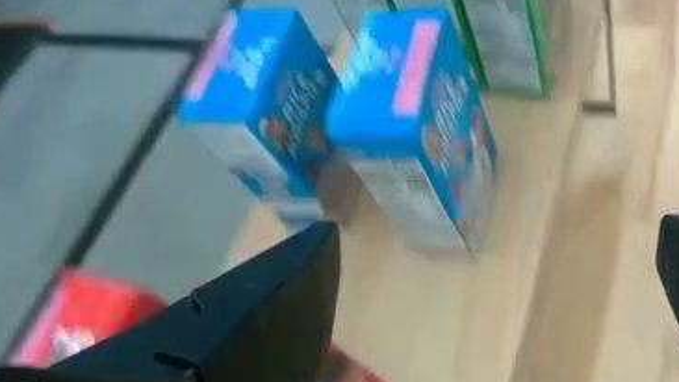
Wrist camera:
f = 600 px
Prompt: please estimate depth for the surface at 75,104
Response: 2376 mm from the camera.

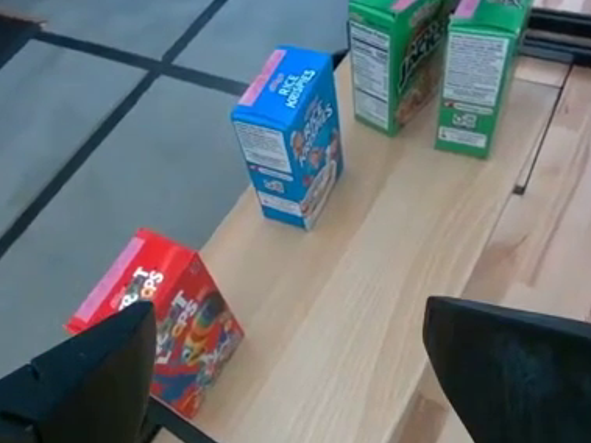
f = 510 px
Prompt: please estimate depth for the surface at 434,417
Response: 464 mm from the camera.

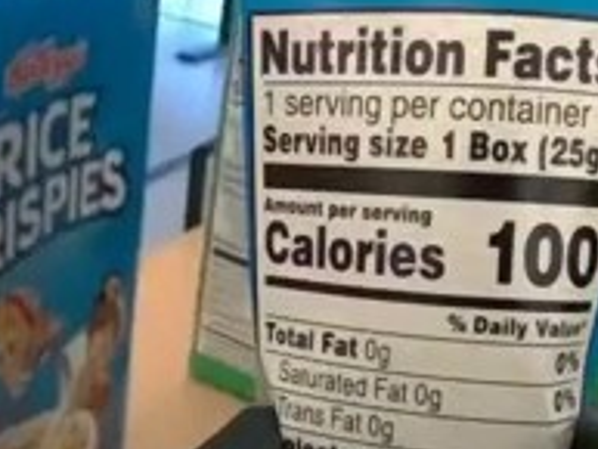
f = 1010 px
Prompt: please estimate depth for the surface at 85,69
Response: 168 mm from the camera.

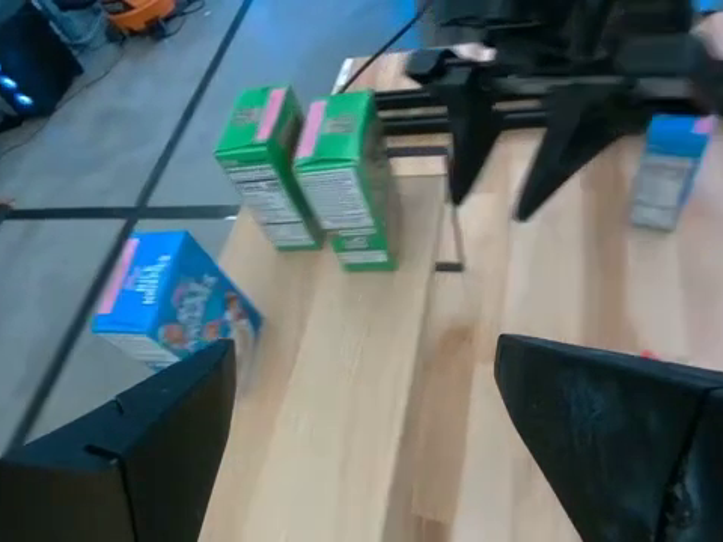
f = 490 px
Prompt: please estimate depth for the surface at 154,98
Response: 2608 mm from the camera.

